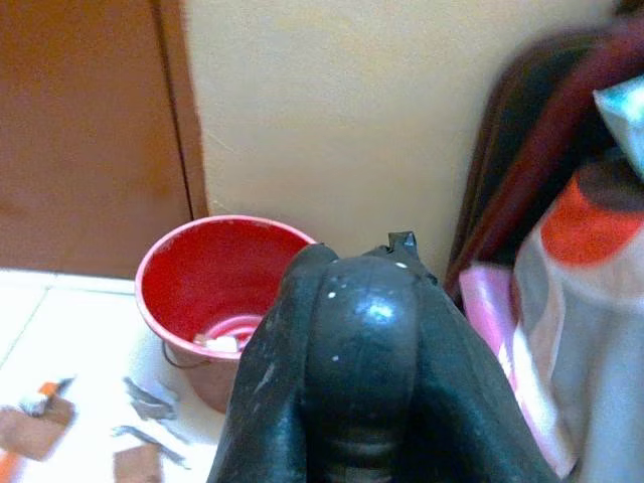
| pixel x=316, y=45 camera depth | 20 inches |
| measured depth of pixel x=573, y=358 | 16 inches |
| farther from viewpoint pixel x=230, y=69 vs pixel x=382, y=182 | pixel x=382, y=182 |
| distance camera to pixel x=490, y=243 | 22 inches |
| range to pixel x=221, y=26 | 20 inches |
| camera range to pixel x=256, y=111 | 23 inches |
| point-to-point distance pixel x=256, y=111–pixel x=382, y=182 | 9 inches |
